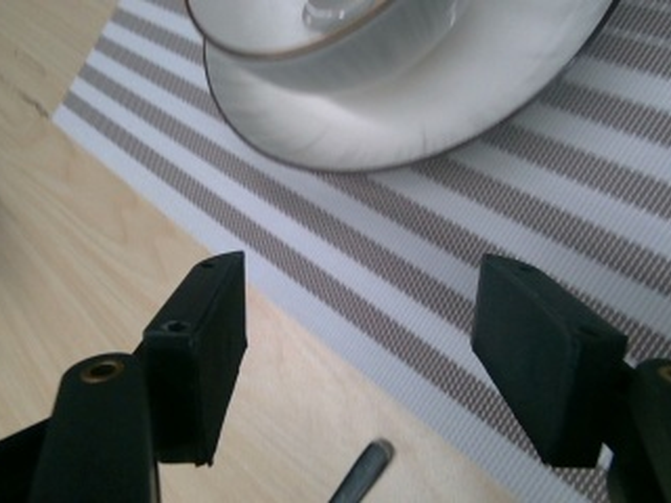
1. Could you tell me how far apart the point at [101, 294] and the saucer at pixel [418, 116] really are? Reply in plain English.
Just about 20.1 cm.
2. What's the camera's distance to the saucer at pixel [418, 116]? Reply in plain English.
About 19.0 cm from the camera.
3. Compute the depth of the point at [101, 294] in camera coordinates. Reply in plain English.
I'd estimate 25.9 cm.
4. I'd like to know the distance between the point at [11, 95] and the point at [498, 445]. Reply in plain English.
roughly 41.6 cm
